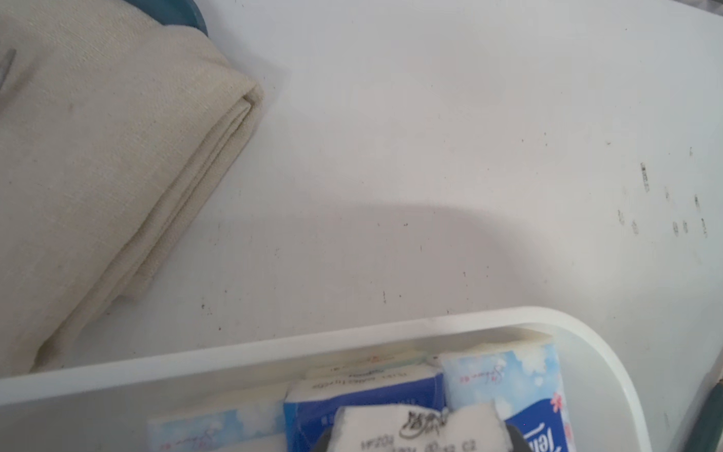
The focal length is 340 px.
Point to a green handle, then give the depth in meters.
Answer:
(700, 450), 0.196 meters

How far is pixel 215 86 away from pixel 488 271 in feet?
0.567

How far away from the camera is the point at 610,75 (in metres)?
0.257

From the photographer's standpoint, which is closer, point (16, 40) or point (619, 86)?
point (16, 40)

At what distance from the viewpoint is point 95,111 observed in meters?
0.163

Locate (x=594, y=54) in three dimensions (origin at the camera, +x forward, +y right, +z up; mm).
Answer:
(258, 185, 127)

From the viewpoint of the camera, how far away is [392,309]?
18.6 centimetres

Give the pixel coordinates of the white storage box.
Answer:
(254, 351)

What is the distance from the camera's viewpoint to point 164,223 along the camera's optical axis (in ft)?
0.523

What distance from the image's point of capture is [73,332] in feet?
0.472

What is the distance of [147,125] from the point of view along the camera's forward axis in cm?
16.0

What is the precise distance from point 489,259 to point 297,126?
0.135m

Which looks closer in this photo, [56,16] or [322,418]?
[322,418]

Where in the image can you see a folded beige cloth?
(67,176)

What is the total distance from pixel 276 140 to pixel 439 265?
0.112 m

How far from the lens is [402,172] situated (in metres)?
0.205

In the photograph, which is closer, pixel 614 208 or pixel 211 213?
pixel 211 213

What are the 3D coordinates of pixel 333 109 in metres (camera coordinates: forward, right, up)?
(0.206, -0.015, 0.063)

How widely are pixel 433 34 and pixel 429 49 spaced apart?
0.011 metres

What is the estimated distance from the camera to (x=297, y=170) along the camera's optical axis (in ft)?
0.632
